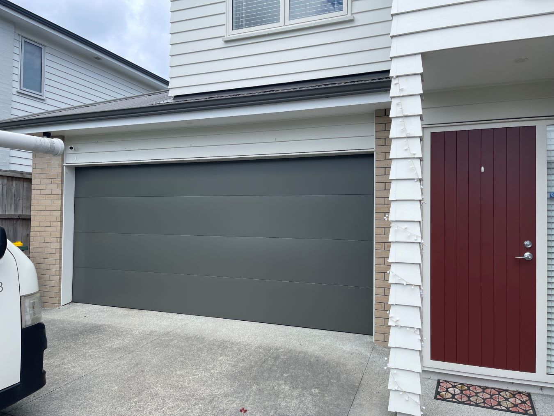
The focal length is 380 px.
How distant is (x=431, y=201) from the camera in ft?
12.4

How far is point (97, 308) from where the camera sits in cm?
608

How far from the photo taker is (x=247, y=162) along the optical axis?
5.45 metres

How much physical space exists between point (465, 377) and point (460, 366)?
0.11m

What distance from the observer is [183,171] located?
19.1ft

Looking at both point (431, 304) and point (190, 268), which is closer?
point (431, 304)

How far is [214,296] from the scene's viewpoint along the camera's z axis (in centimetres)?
553

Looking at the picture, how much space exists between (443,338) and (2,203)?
7083 mm

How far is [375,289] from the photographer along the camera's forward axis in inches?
175

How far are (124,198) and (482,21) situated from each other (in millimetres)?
5397

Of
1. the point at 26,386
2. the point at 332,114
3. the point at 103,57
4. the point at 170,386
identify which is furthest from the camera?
the point at 103,57

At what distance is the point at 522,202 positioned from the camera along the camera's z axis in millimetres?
3480

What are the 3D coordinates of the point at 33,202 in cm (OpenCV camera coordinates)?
(-412, -9, 636)

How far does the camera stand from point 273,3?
5.66 metres

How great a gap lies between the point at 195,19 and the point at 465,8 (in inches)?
180

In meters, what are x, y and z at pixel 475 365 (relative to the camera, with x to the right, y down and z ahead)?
(1.87, 1.49, 3.55)

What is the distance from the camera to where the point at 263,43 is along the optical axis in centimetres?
560

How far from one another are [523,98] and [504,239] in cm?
131

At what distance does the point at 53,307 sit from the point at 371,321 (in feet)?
16.5

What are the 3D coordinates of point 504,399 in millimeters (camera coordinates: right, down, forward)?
(1983, 1667, 3277)

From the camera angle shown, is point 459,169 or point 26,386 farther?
point 459,169

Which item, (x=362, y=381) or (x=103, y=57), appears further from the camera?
(x=103, y=57)

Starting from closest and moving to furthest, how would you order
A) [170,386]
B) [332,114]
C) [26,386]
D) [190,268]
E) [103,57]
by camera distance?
[26,386]
[170,386]
[332,114]
[190,268]
[103,57]
